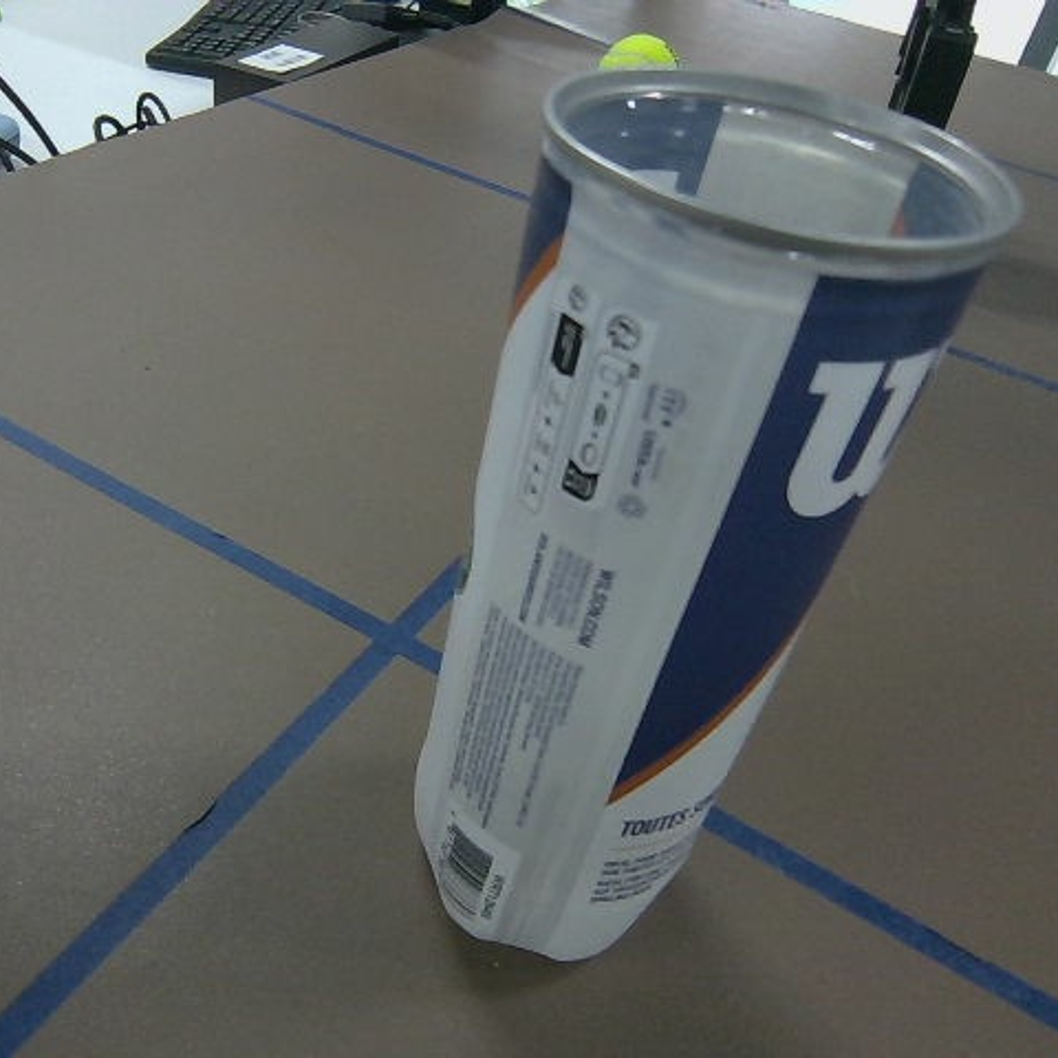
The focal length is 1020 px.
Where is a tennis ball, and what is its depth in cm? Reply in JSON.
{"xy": [646, 49], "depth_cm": 78.1}
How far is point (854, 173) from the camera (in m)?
0.187
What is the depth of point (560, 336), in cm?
16.8
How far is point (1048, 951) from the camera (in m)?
0.299
